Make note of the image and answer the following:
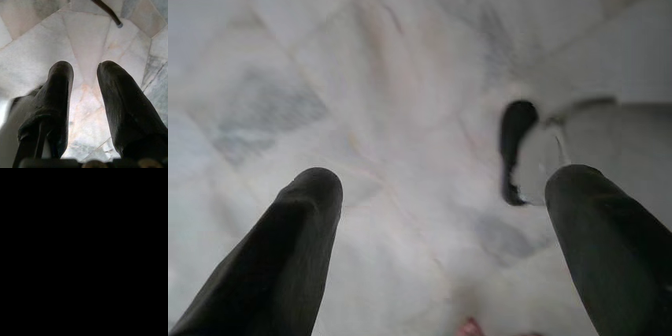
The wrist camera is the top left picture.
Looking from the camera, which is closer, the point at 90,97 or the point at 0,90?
the point at 0,90

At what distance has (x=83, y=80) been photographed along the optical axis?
2.208 ft

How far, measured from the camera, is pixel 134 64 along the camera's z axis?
0.723 metres

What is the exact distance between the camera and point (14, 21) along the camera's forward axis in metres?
0.575

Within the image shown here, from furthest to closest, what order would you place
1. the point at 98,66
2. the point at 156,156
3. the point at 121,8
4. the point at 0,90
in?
the point at 121,8 > the point at 0,90 > the point at 98,66 > the point at 156,156

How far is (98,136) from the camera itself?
2.373 ft

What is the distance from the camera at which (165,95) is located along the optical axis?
0.785 metres

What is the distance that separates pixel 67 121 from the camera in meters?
0.076

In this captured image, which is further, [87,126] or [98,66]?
[87,126]

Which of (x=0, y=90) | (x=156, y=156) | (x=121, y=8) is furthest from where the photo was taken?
(x=121, y=8)

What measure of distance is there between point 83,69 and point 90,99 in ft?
0.503

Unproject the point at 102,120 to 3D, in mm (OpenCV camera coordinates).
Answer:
(92, 183, 718)

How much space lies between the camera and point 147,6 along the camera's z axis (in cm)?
70.3

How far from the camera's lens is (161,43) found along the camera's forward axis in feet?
2.436

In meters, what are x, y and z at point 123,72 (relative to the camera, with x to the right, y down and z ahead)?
(0.021, -0.006, 0.077)

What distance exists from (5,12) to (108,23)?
1.490 feet

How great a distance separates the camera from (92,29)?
2.148 feet

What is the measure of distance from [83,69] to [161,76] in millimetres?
433

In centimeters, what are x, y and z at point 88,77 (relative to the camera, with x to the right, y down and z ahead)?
(2.1, -2.9, 67.7)

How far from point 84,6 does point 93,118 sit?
53.2 cm

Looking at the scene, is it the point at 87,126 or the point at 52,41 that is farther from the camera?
the point at 87,126

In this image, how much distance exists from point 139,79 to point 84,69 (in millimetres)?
301

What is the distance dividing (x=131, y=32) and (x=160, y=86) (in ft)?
1.078
